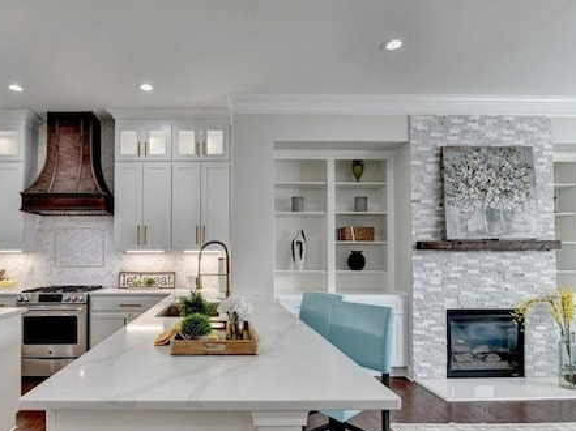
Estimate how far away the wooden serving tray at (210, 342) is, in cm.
143.6
